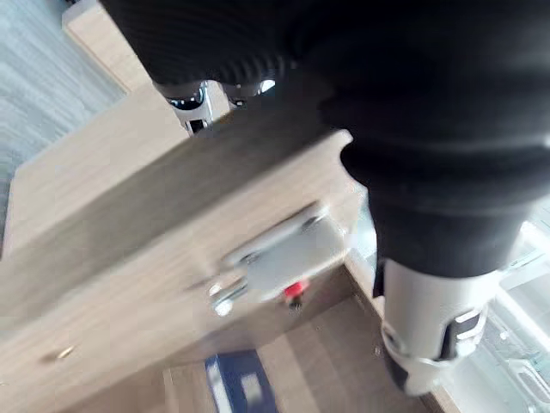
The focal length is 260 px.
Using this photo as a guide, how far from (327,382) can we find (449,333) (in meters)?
0.728

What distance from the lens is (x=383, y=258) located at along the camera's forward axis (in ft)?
0.218

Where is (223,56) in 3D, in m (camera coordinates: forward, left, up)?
(0.072, 0.016, 0.043)

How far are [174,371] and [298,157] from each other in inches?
20.94

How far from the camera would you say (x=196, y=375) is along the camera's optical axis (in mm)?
524

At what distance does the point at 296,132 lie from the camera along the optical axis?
9.7cm

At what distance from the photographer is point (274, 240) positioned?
164mm

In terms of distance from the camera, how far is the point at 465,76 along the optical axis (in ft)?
0.113

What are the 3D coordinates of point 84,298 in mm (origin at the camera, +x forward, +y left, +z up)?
(122, 92, -40)

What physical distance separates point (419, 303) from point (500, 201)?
32 mm

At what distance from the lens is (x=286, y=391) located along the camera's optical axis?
0.686 metres

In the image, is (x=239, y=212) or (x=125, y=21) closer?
(x=125, y=21)

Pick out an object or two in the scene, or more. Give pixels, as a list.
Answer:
- white latch plate (287,255)

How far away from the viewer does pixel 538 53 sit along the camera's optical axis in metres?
0.030

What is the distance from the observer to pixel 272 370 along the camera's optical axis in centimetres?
71.3

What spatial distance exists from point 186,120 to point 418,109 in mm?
103

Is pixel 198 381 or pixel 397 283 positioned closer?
pixel 397 283

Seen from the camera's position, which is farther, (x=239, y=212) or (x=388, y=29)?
(x=239, y=212)
